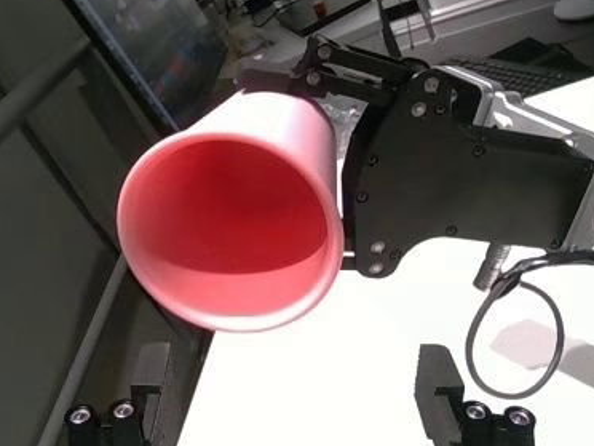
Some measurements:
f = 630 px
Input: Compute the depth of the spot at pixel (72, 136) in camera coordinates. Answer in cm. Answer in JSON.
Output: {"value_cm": 150.6}
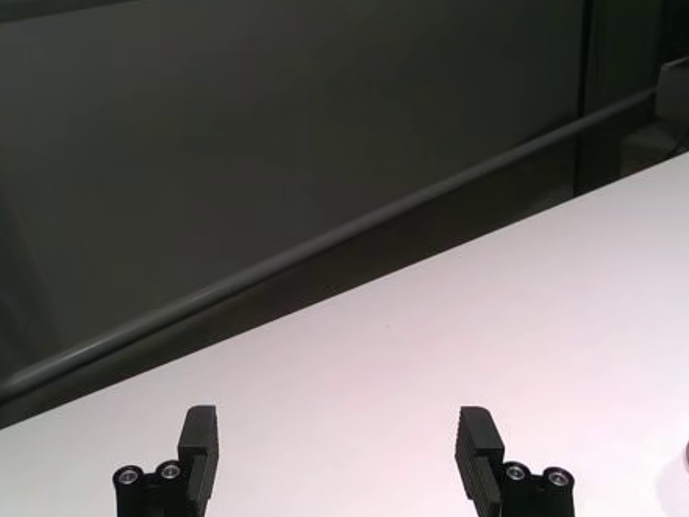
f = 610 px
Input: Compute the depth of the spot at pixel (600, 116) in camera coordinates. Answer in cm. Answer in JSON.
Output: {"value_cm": 115.6}
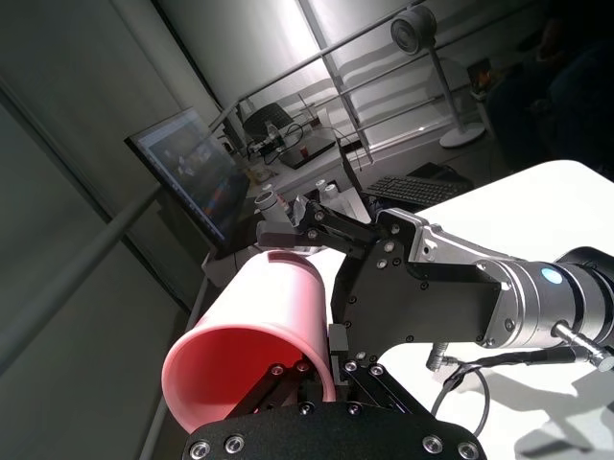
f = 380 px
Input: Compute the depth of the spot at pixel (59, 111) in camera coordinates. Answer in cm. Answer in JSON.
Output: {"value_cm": 129.9}
